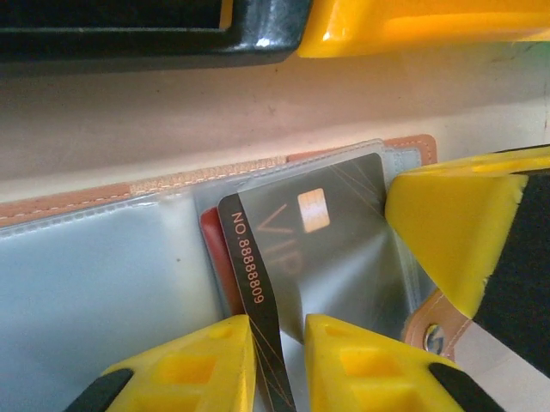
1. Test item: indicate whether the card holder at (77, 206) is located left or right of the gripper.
Left.
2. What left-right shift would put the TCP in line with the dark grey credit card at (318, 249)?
11 mm right.
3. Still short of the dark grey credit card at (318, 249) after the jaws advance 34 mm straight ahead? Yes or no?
No.
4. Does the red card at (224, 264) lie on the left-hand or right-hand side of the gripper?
Left.
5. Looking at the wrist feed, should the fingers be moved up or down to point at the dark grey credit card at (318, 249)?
Up.
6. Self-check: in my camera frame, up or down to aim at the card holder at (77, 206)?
Up.
